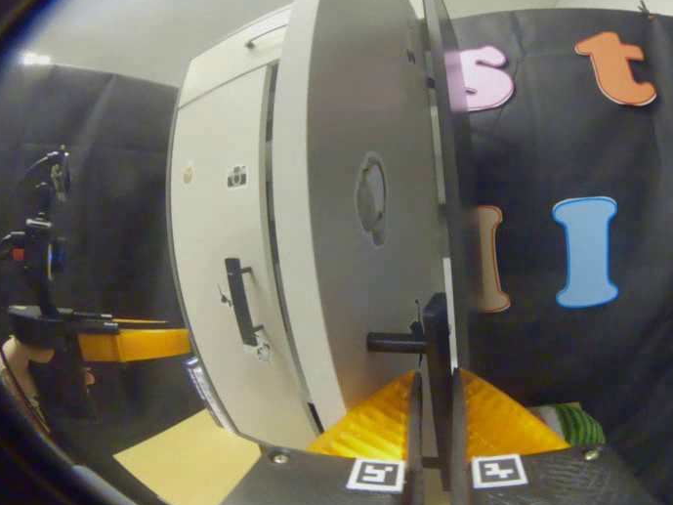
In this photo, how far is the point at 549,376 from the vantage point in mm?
472

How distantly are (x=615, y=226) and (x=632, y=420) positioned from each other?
1.779 ft

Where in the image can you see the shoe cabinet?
[222,207]

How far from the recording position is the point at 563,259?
42.5cm

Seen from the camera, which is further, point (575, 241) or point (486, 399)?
point (575, 241)

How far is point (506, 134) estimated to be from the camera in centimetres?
45.5

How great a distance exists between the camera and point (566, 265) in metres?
0.424

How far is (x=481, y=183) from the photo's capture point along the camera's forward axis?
49.0cm

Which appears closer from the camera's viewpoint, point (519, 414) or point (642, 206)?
point (519, 414)

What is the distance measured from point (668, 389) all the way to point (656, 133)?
605 millimetres

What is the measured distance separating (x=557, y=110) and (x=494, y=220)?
0.854 feet

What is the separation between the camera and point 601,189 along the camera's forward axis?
36.4cm

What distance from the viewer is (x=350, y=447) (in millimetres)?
80

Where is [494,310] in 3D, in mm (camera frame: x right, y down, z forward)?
(273, 120, 492)

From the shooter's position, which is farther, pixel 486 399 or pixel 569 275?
pixel 569 275

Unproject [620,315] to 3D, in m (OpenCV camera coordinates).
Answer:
(0.483, 0.136, 0.369)

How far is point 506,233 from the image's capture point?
1.556ft

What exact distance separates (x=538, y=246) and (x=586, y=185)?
15.0 cm
